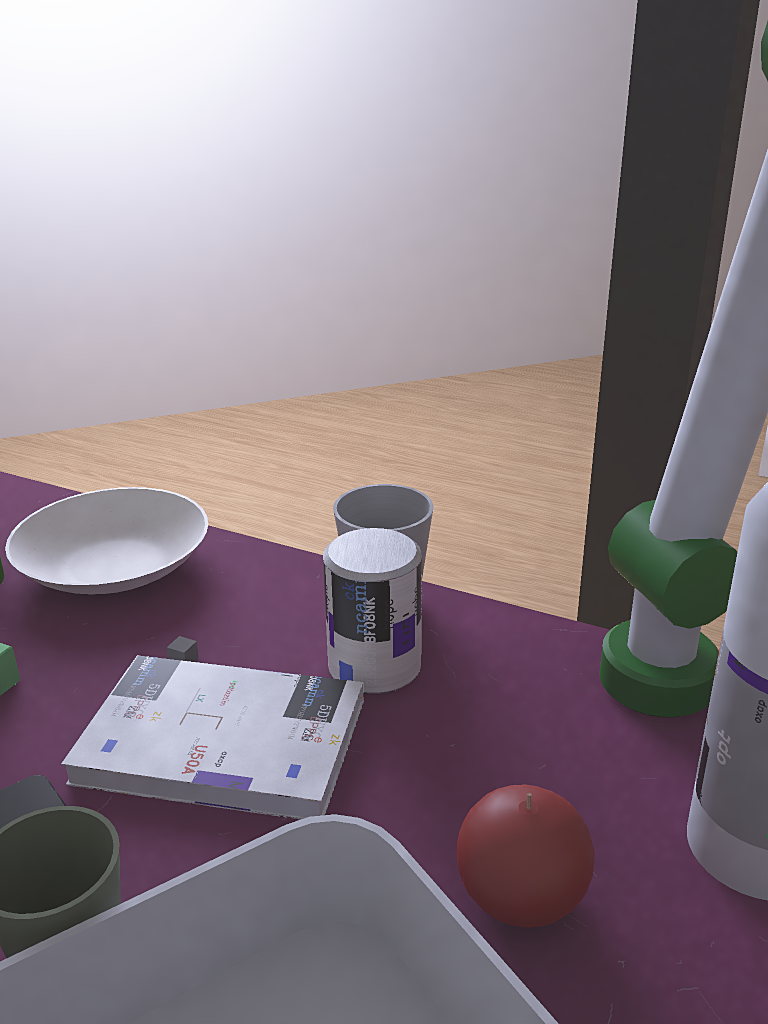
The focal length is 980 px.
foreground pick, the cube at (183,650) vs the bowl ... The cube
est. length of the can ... 13 centimeters
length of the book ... 18 centimeters
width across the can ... 7 centimeters
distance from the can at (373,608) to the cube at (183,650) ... 17 centimeters
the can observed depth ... 72 centimeters
